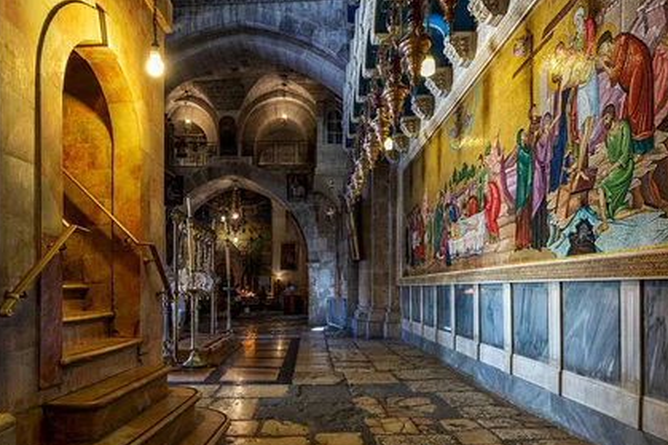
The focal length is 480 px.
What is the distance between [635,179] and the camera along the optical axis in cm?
365

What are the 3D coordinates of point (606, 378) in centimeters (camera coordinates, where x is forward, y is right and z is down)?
(390, 211, 123)

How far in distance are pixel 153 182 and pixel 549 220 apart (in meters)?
3.82

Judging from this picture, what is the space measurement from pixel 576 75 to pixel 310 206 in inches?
605

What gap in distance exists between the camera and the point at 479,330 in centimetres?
677

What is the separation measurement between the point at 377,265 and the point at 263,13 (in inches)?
306

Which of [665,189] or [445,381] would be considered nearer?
[665,189]

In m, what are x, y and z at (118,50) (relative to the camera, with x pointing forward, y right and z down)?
(3.84, -1.75, -1.39)

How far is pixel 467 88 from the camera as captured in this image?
7.41 metres

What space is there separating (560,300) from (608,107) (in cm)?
174

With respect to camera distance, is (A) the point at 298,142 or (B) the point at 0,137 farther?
(A) the point at 298,142

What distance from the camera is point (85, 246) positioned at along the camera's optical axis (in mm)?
3978

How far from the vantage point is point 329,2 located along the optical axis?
548 inches

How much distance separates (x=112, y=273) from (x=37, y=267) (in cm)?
164

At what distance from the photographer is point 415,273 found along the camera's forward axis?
10.6 metres

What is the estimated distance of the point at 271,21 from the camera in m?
13.8

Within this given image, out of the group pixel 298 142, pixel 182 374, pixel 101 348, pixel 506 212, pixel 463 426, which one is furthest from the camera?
pixel 298 142

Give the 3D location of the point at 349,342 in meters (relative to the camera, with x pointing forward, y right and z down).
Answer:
(11.83, 0.37, 2.98)

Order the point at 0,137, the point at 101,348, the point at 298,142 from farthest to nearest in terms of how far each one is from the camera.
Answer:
the point at 298,142 → the point at 101,348 → the point at 0,137

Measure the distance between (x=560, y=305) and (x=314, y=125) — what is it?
55.7 ft

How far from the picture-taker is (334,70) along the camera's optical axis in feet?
46.2

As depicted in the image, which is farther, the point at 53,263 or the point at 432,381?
the point at 432,381

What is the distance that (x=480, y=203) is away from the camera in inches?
267
